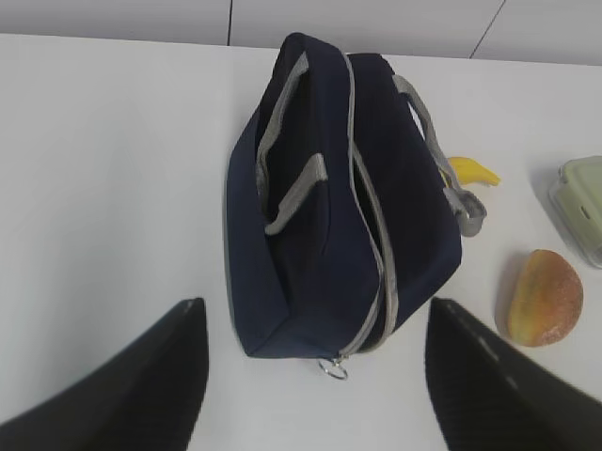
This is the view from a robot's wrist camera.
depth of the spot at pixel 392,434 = 0.43 m.
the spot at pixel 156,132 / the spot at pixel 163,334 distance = 0.47 m.
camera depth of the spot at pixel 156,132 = 0.54 m.
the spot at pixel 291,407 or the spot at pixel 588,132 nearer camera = The spot at pixel 291,407.
